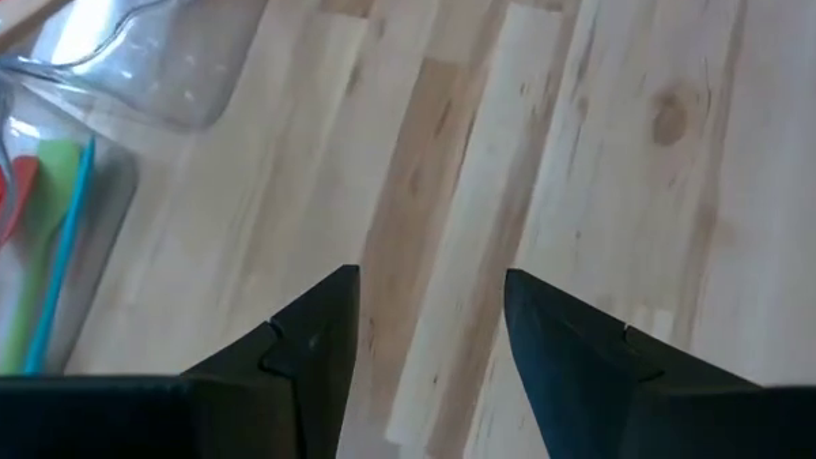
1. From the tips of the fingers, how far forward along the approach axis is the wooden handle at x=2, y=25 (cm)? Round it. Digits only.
12
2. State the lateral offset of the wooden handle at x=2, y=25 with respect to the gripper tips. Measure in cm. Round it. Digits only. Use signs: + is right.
-19
